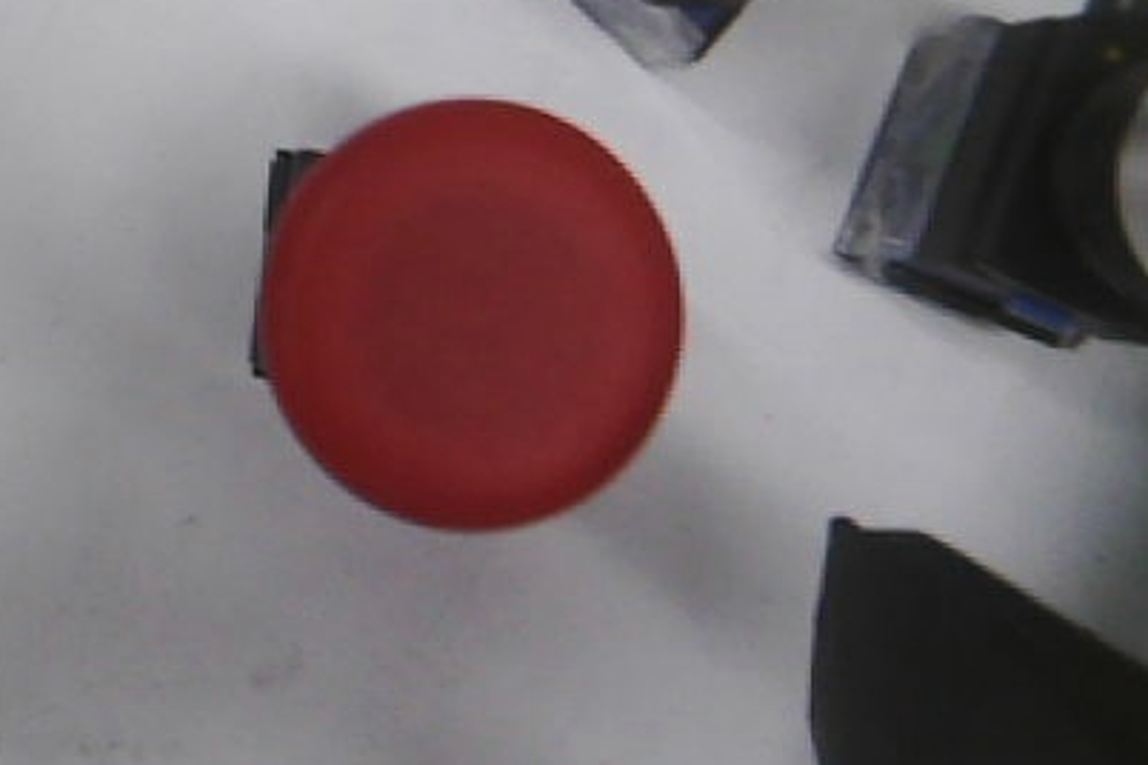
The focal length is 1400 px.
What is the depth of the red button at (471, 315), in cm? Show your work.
Physical size ≈ 3.8 cm
Opposite edges: (471, 101), (471, 526)
Size in the image = 526 − 101 = 425 px
Depth = focal length × physical size ÷ size in the image = 1400 × 3.8 ÷ 425 = 12.5 cm
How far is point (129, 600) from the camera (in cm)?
19.7
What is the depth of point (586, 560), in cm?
20.4
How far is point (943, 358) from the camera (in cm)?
20.7
